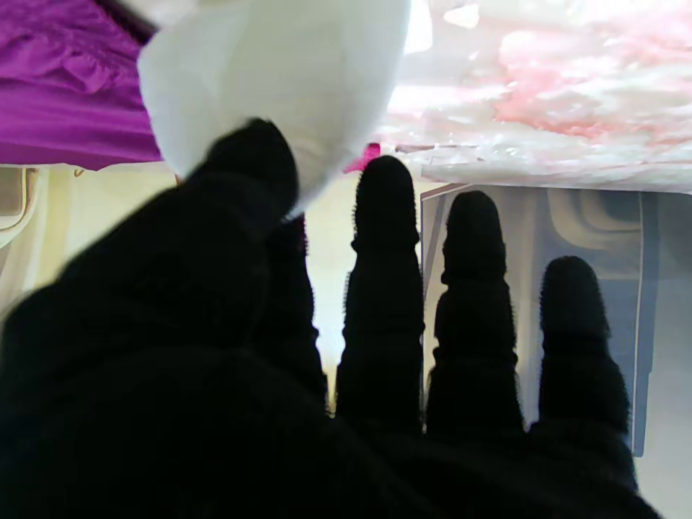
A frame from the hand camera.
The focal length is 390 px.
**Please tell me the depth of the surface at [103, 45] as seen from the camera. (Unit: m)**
0.157 meters.

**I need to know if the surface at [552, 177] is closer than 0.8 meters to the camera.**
Yes.

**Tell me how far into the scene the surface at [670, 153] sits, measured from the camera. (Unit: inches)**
12.6 inches.

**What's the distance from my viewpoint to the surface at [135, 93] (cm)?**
21.7 centimeters.

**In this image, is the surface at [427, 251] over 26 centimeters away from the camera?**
Yes.

